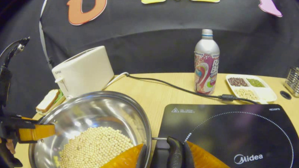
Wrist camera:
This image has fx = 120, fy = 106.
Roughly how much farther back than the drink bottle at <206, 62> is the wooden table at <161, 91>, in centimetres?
10

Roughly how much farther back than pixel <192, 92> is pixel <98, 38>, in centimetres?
23

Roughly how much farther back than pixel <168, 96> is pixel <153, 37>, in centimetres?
18

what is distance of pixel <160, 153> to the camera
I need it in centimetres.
14

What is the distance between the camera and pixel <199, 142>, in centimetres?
14

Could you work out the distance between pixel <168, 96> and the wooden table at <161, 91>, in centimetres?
4

